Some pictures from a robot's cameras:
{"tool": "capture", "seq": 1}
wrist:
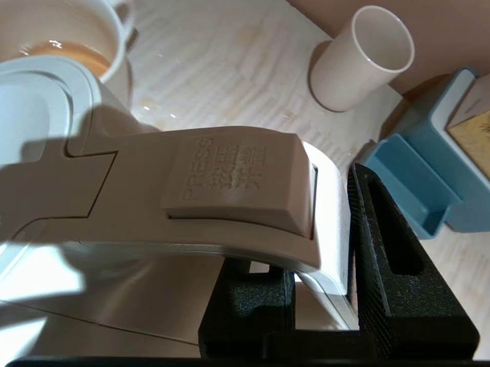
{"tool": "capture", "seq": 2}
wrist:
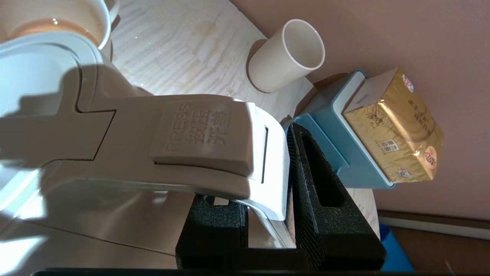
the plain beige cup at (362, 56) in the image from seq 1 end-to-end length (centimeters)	11.7
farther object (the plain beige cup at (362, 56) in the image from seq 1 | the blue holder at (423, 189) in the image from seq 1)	blue holder
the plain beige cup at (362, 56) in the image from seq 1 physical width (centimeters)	6.5
